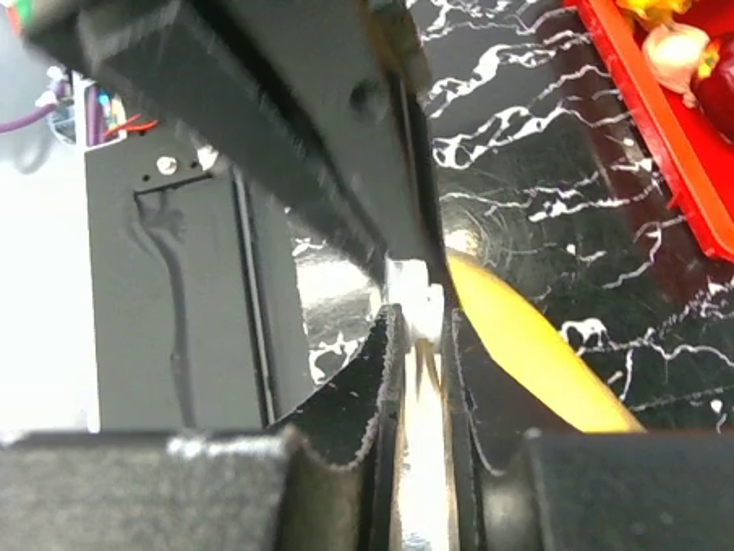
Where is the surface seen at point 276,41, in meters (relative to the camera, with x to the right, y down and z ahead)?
(-0.017, -0.045, 0.121)

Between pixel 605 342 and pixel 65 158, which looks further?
pixel 65 158

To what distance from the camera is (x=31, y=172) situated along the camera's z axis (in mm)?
545

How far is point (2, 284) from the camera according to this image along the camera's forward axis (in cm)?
52.8

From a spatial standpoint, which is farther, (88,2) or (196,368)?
(196,368)

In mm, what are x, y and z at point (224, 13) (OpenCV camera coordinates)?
(-27, -50, 121)

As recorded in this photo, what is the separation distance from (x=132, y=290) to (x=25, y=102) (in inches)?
8.16

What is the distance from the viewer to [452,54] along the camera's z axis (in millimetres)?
483

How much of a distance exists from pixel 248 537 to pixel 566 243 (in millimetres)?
422

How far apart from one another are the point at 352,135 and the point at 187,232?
38.0cm

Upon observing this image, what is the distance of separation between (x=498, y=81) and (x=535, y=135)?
5.3 centimetres

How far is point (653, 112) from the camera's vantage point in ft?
1.174

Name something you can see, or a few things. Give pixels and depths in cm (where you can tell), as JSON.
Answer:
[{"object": "white zipper", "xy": [420, 303], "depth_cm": 14.3}, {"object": "yellow fruit", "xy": [533, 362]}]

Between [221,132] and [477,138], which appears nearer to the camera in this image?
[221,132]

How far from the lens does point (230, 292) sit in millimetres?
481

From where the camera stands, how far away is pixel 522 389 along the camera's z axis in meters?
0.094

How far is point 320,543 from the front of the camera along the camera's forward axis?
0.053 meters

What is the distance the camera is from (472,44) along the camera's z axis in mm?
481
